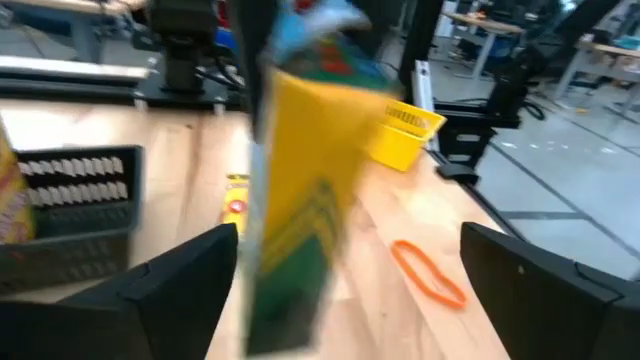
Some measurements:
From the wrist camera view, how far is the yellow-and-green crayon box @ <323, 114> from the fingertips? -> Something like 5.2 cm.
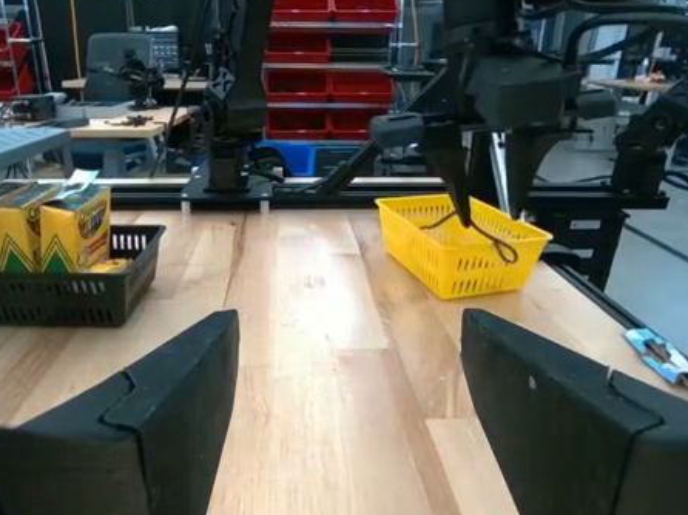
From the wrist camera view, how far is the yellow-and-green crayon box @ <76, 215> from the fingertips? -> Something like 32.5 cm.
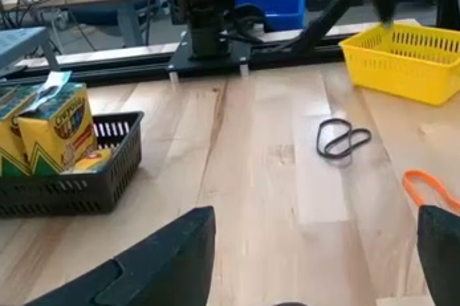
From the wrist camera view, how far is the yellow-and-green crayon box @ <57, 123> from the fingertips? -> Something like 31.9 cm.
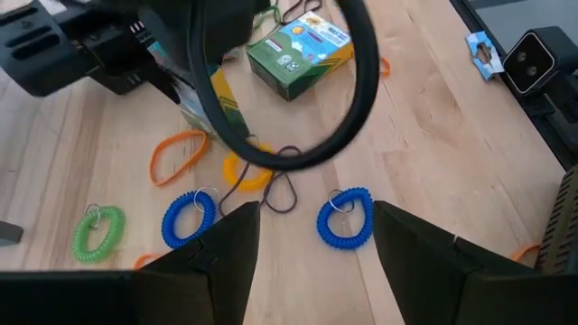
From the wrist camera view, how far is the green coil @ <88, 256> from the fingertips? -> Something like 25.6 cm.
